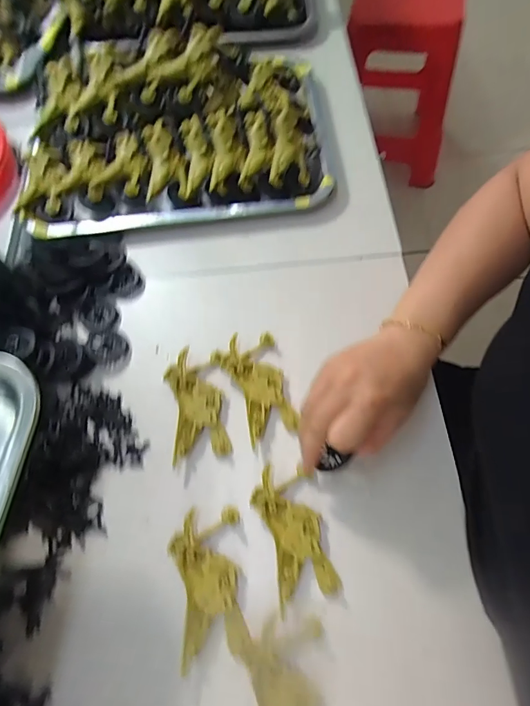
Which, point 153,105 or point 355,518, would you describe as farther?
point 153,105

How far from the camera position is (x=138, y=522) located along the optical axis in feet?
1.087

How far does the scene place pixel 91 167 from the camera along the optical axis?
0.463 meters

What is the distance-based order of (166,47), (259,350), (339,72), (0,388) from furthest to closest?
(339,72), (166,47), (259,350), (0,388)

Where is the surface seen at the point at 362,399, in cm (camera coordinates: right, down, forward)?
(6.5, 3.1, 27.3)

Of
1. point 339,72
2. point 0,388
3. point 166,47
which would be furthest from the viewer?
point 339,72

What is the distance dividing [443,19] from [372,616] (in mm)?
1353

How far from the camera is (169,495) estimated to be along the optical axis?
338 mm

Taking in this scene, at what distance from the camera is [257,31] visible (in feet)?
1.824

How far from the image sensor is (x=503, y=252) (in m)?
0.346

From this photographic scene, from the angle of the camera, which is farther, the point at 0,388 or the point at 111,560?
the point at 111,560

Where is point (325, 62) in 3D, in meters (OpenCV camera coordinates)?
(0.083, -0.399, 0.577)

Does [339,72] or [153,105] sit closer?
[153,105]

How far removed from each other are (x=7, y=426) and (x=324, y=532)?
9.17 inches

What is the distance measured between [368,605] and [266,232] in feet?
1.152

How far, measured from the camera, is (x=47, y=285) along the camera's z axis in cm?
42.9

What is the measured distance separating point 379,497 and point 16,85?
654 mm

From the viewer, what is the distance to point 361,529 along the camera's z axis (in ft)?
1.031

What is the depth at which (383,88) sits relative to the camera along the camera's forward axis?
57.16 inches

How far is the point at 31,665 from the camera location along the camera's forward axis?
288 millimetres

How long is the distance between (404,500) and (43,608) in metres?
0.283

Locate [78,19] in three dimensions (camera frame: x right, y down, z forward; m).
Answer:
(-0.246, -0.439, 0.559)
